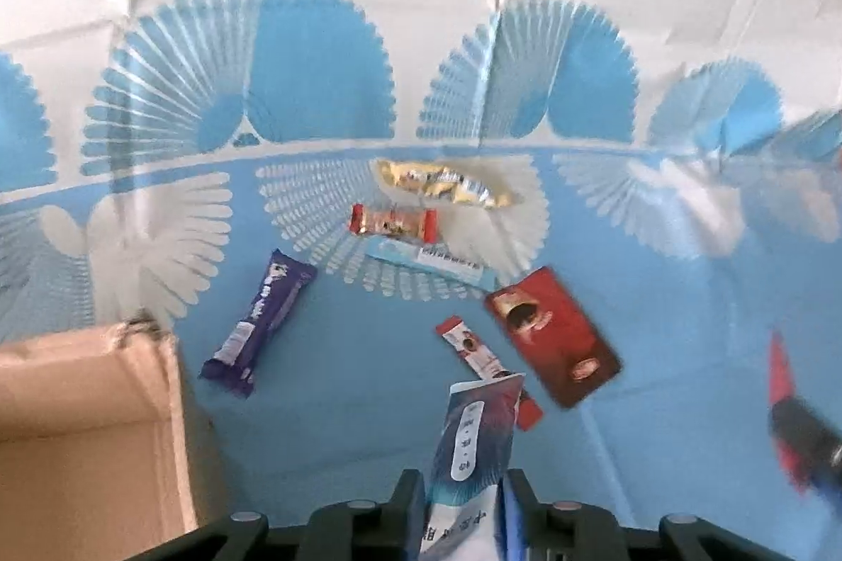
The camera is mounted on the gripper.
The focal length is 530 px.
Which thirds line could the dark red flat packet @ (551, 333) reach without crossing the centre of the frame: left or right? Right
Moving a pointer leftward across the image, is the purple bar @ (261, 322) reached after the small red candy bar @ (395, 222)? Yes
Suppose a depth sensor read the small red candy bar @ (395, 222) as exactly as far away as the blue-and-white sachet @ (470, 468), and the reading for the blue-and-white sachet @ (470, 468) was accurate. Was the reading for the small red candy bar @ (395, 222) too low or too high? Too low
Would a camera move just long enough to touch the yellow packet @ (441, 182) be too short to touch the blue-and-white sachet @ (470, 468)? No
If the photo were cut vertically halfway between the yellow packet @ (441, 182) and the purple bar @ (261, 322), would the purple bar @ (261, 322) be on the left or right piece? Left
